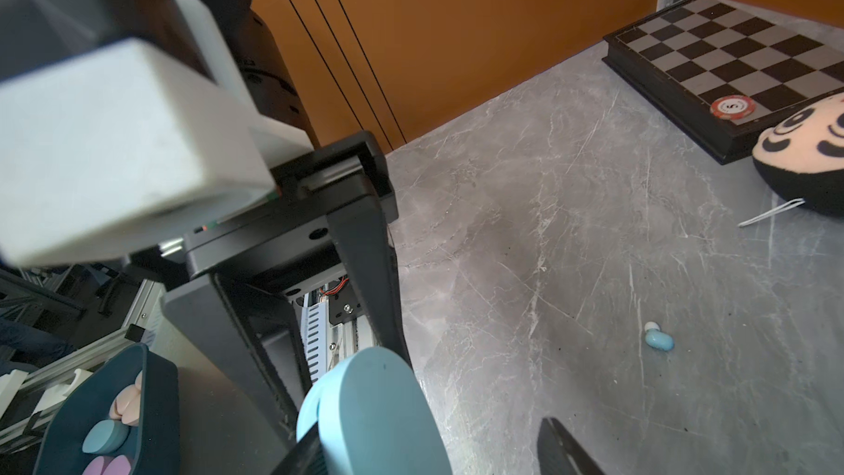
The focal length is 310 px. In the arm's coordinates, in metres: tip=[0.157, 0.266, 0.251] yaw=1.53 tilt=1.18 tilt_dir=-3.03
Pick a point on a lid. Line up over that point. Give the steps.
Lid: at (386, 444)
Where the gripper would land: (452, 446)
Error right in the picture ≈ -0.012 m
Error up in the picture ≈ -0.002 m
Picture right, in the arm's axes = (cos(yaw), sin(yaw)) = (cos(1.53), sin(1.53)) = (0.041, 0.999)
Picture up, in the arm's axes = (-sin(yaw), cos(yaw)) = (-0.999, 0.041)
Move = error right × picture right + error up × picture up = -0.012 × (0.041, 0.999) + (-0.002) × (-0.999, 0.041) = (0.002, -0.012) m
Goal = tip + move = (0.157, 0.266) + (0.002, -0.012) = (0.159, 0.254) m
Distance to move = √(0.002² + (-0.012)²) = 0.012 m
Lined up before moving (within 0.02 m)? 0.012 < 0.02, so yes
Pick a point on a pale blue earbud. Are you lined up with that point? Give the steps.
Pale blue earbud: at (658, 339)
Where the gripper would land: (452, 446)
Error right in the picture ≈ 0.141 m
Error up in the picture ≈ 0.103 m
Picture right, in the arm's axes = (cos(yaw), sin(yaw)) = (cos(1.53), sin(1.53)) = (0.041, 0.999)
Picture up, in the arm's axes = (-sin(yaw), cos(yaw)) = (-0.999, 0.041)
Move = error right × picture right + error up × picture up = 0.141 × (0.041, 0.999) + 0.103 × (-0.999, 0.041) = (-0.097, 0.145) m
Goal = tip + move = (0.157, 0.266) + (-0.097, 0.145) = (0.060, 0.411) m
Distance to move = √((-0.097)² + 0.145²) = 0.174 m
Lined up (within 0.02 m)? 0.174 ≥ 0.02, so no
